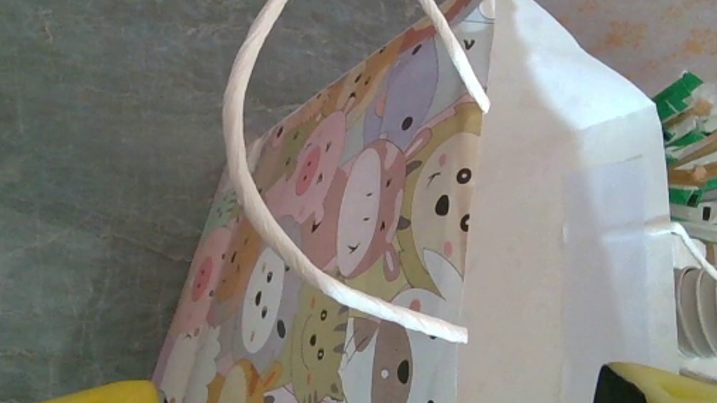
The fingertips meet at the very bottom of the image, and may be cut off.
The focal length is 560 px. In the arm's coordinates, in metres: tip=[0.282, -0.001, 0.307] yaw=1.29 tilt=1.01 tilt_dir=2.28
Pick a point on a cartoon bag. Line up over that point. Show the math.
Cartoon bag: pixel (400, 215)
Going straight down, the gripper lands at: (36, 383)
Offset right in the picture ≈ 0.062 m
Offset up in the picture ≈ 0.055 m
Picture right, in the arm's axes = (cos(yaw), sin(yaw)) = (cos(1.29), sin(1.29)) = (0.277, 0.961)
Picture up, in the arm's axes = (-sin(yaw), cos(yaw)) = (-0.961, 0.277)
Move = offset right · picture right + offset up · picture up = 0.062 · (0.277, 0.961) + 0.055 · (-0.961, 0.277) = (-0.036, 0.075) m
Goal = tip + move = (0.282, -0.001) + (-0.036, 0.075) = (0.246, 0.074) m
Length of the move = √((-0.036)² + 0.075²) = 0.083 m
Lined up already (within 0.02 m)? 0.083 ≥ 0.02, so no
